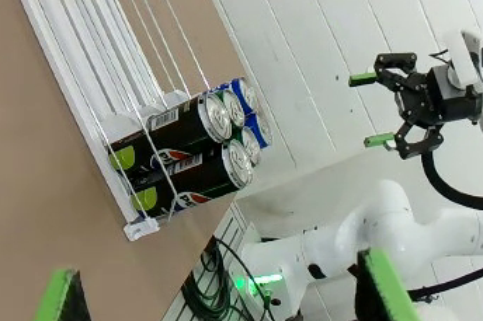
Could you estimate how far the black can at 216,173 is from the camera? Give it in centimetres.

52.9 centimetres.

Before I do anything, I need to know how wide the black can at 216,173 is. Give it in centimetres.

5.2 centimetres.

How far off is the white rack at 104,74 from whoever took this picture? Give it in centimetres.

62.8 centimetres.

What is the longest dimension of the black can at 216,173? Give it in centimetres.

14.2 centimetres.

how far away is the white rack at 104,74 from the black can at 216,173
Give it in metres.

0.208 metres.

